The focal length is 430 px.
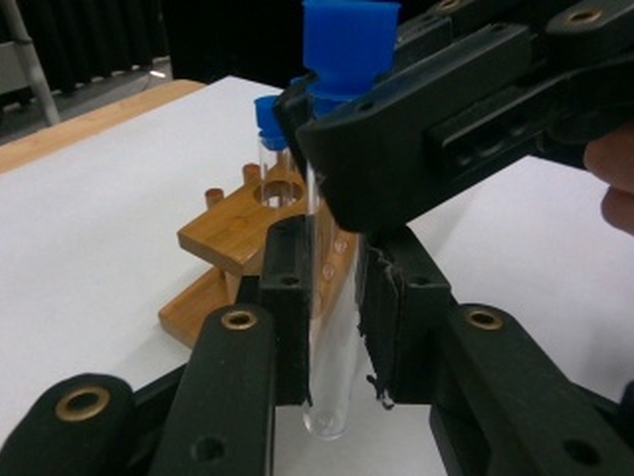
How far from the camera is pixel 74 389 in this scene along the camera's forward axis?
0.060 metres

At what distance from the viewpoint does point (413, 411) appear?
0.209m

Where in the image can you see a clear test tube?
(331, 379)

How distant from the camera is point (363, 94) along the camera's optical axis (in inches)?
2.58

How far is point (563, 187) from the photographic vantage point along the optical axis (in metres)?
0.373

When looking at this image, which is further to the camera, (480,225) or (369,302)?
(480,225)

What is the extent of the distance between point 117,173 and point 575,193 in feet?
1.270

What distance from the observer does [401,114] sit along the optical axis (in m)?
0.061

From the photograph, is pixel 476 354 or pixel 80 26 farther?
pixel 80 26

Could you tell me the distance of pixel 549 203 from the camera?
13.95 inches

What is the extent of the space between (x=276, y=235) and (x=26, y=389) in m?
0.190

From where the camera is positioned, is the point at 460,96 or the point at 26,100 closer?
the point at 460,96

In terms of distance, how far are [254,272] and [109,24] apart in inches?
93.88

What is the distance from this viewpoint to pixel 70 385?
0.061m

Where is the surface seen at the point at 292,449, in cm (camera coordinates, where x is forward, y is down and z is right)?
(19.1, 9.4, -1.1)

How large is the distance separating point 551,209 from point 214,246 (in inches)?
11.44

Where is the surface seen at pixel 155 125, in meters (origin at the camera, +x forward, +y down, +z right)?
(0.436, -0.116, -0.168)

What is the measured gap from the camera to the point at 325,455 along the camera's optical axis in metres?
0.190
